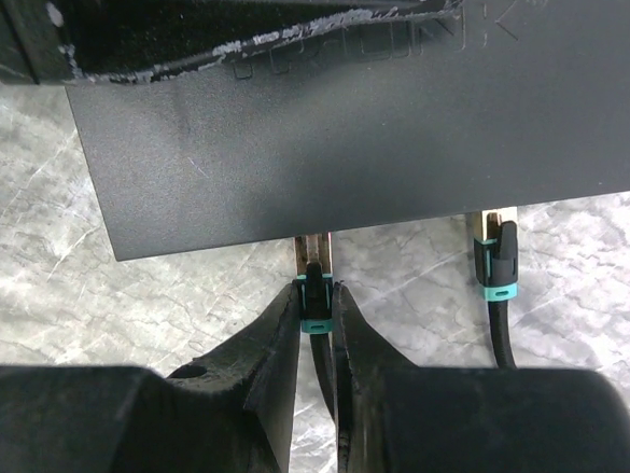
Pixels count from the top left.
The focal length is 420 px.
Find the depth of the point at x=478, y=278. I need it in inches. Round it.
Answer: approximately 6 inches
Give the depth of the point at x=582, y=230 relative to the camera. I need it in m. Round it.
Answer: approximately 0.15 meters
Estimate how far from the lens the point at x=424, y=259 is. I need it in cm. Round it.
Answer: approximately 15 centimeters
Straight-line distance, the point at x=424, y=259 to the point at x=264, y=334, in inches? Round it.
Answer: approximately 3 inches
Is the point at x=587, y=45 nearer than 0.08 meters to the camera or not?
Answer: no
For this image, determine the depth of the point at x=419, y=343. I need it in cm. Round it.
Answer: approximately 16 centimeters
